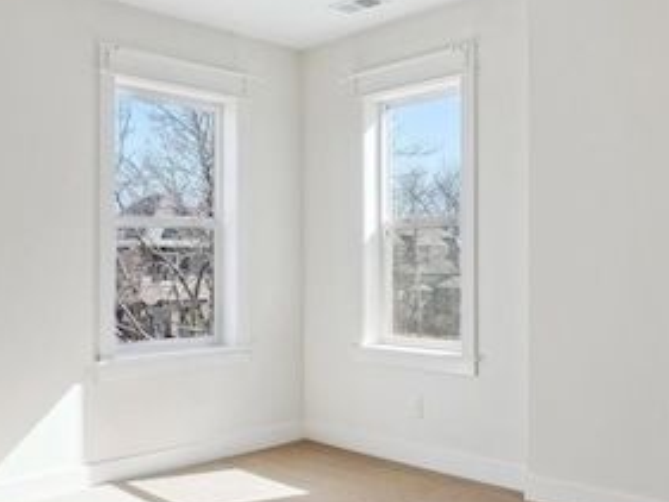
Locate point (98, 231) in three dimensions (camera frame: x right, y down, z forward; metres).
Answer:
(-1.31, -0.11, 4.42)

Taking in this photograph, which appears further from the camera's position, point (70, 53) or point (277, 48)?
point (277, 48)

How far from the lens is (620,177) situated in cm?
378

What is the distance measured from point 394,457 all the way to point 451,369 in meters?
0.73

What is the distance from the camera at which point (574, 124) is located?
3946mm

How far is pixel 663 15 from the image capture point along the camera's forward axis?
3614mm

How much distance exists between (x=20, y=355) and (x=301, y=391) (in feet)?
6.73

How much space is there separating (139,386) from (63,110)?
161cm

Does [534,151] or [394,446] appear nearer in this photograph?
[534,151]

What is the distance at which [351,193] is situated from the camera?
17.1 ft

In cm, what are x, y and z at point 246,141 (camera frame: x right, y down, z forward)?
(-57, -71, 519)

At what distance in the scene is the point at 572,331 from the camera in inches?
156

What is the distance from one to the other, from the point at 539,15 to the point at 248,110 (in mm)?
1976

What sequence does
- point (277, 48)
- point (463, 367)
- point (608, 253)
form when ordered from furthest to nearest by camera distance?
point (277, 48) > point (463, 367) > point (608, 253)

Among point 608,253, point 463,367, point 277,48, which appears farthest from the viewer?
point 277,48

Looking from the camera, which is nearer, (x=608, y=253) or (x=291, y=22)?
(x=608, y=253)

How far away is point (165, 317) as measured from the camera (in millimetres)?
4920

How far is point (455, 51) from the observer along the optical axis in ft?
15.0

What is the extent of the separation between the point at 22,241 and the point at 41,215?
173 mm

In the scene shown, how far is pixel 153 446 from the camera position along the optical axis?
466 centimetres

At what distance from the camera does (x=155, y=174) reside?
4857mm

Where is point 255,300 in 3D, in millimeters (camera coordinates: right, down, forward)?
(-518, 326, 5259)

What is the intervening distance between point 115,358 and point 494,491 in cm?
220
